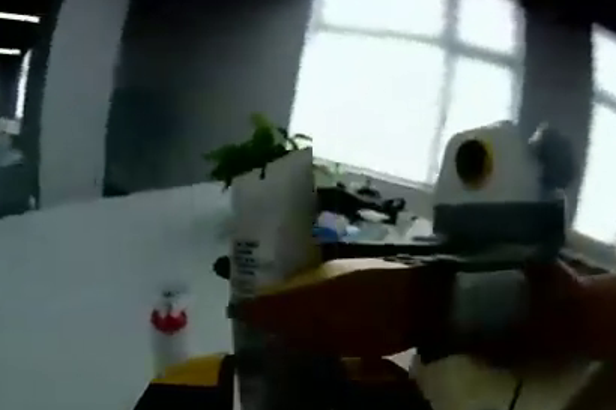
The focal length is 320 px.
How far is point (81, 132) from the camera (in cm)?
237.4
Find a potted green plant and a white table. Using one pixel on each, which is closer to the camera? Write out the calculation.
Potted green plant: pixel (254, 149), depth ~ 105.1 cm
White table: pixel (15, 347), depth ~ 35.2 cm
Comparison: 35.2 < 105.1
Closer: white table
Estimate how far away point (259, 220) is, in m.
0.114
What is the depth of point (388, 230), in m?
1.321
